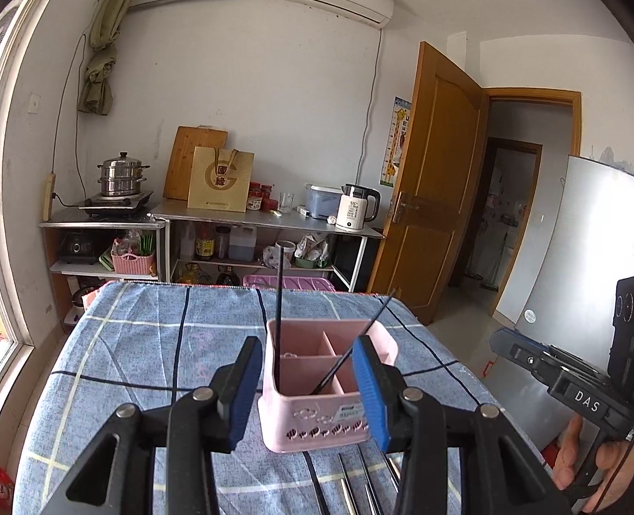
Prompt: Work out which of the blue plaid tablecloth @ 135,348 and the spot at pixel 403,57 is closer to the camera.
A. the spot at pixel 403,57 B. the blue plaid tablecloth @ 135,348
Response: B. the blue plaid tablecloth @ 135,348

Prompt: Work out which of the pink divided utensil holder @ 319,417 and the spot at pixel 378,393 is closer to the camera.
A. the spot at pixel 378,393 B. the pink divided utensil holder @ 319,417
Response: A. the spot at pixel 378,393

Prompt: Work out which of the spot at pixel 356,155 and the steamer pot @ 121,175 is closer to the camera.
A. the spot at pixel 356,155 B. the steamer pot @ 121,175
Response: B. the steamer pot @ 121,175

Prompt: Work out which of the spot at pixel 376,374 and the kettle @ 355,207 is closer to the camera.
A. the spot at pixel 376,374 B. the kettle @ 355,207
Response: A. the spot at pixel 376,374

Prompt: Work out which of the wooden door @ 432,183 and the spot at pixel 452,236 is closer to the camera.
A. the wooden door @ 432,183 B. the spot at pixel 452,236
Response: A. the wooden door @ 432,183

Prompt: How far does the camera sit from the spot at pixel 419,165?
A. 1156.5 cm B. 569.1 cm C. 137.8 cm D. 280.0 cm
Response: C. 137.8 cm

